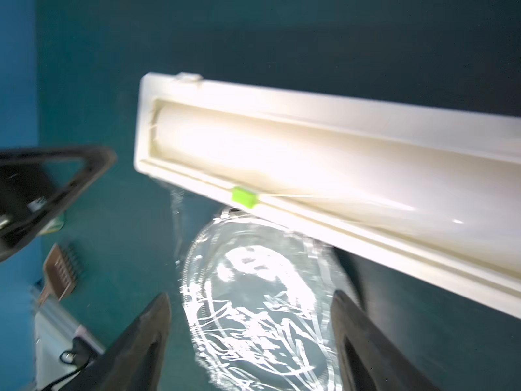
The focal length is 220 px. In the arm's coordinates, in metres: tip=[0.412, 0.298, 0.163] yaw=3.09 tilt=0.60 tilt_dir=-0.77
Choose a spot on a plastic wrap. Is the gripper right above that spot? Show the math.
Plastic wrap: at (263, 277)
Where the gripper would land: (315, 230)
Offset right in the picture ≈ -0.056 m
Offset up in the picture ≈ -0.059 m
Picture right, in the arm's axes = (cos(yaw), sin(yaw)) = (cos(3.09), sin(3.09)) = (-0.999, 0.052)
Picture up, in the arm's axes = (-sin(yaw), cos(yaw)) = (-0.052, -0.999)
Move = offset right * picture right + offset up * picture up = -0.056 * (-0.999, 0.052) + (-0.059) * (-0.052, -0.999) = (0.059, 0.056) m
New position = tip + move = (0.412, 0.298) + (0.059, 0.056) = (0.471, 0.354) m
Length of the move = sqrt(0.059^2 + 0.056^2) = 0.081 m
Lined up (within 0.02 m)? 0.081 >= 0.02, so no
